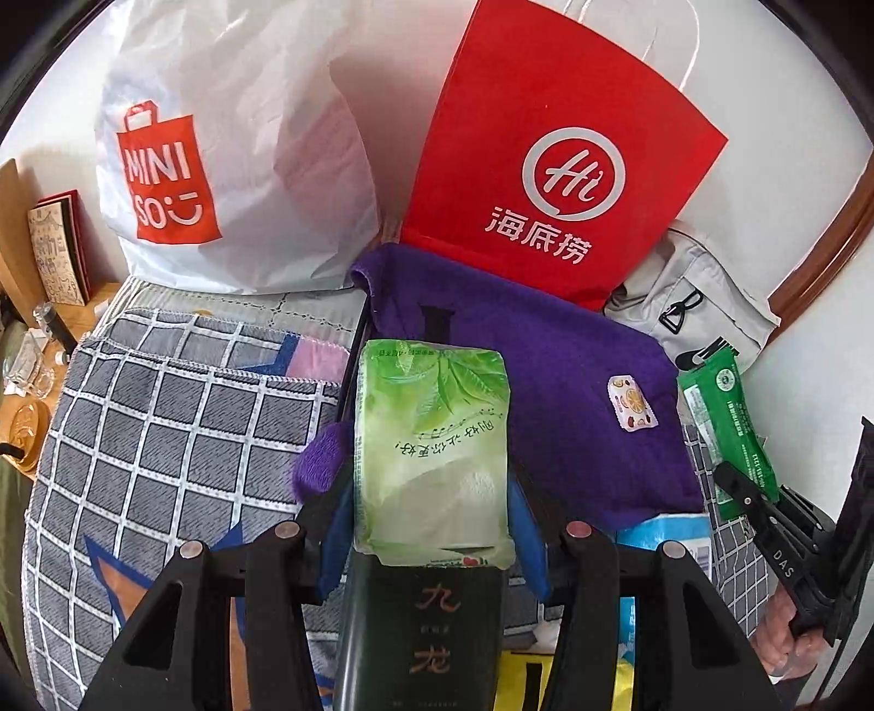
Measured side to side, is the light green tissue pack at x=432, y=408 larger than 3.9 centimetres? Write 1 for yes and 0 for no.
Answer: 1
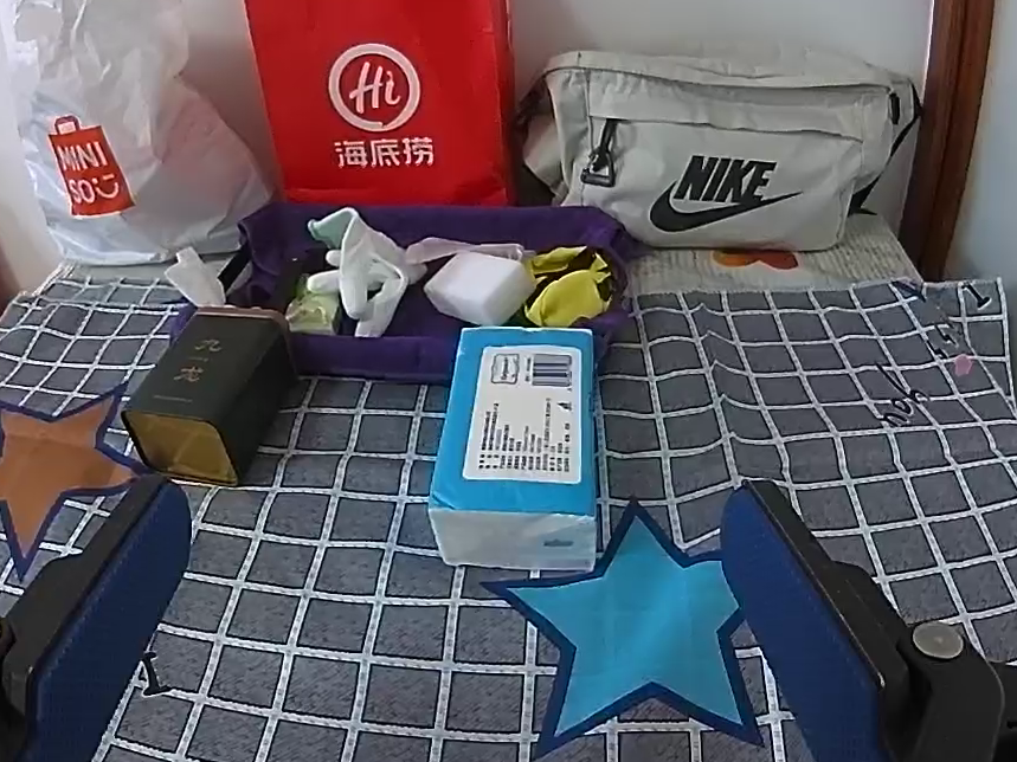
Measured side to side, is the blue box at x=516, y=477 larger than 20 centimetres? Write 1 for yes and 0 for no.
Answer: 0
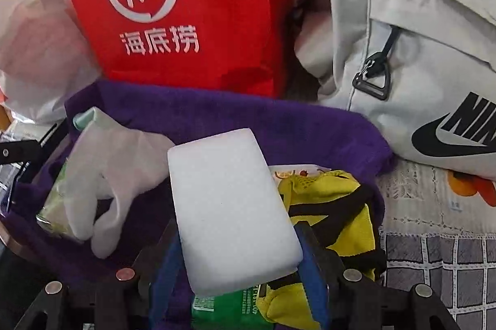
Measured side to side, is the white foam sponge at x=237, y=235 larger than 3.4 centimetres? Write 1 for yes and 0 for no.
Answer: 1
